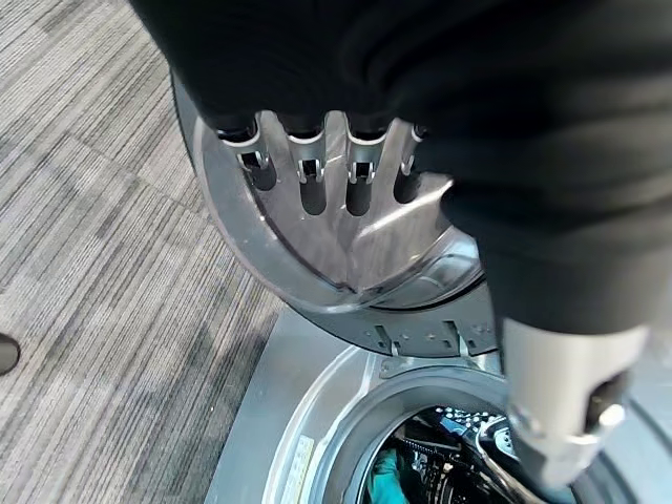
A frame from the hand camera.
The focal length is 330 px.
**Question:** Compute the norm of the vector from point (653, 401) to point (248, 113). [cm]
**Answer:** 32.1 cm

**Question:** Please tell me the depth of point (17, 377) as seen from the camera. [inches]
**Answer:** 16.6 in

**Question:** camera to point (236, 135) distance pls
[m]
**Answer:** 0.110 m

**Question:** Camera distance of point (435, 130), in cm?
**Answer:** 6.4 cm

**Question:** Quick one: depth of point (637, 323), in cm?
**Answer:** 6.2 cm

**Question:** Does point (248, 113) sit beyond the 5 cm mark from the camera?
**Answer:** yes

